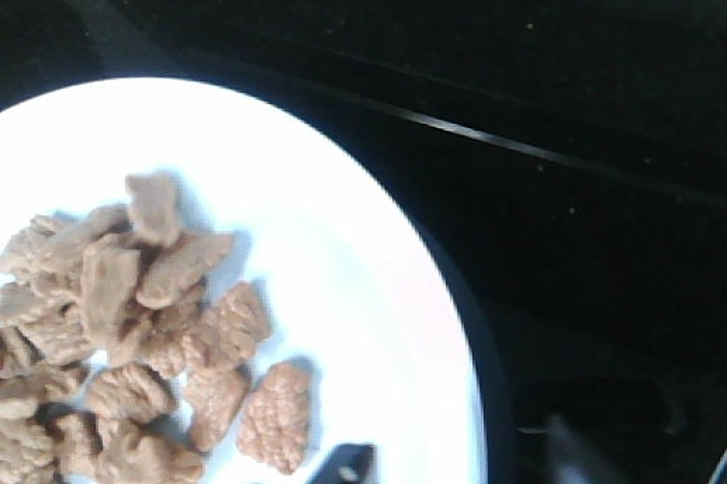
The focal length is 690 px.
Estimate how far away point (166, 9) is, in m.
0.201
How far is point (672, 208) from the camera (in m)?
0.161
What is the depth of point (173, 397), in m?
0.180
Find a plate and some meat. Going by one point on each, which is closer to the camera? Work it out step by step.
Plate: pixel (408, 317), depth ≈ 14.2 cm
Meat: pixel (127, 389), depth ≈ 17.8 cm
Comparison: 14.2 < 17.8
Closer to the camera: plate
